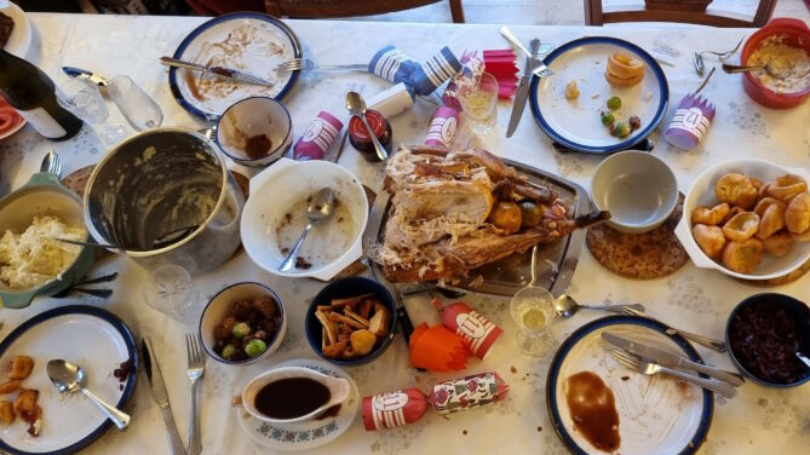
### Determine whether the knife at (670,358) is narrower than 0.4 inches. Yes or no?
No.

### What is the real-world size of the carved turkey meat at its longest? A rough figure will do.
About 14 inches.

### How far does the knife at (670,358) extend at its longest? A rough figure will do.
About 9 inches.

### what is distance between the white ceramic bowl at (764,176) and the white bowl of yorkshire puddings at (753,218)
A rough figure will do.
About 4 inches.

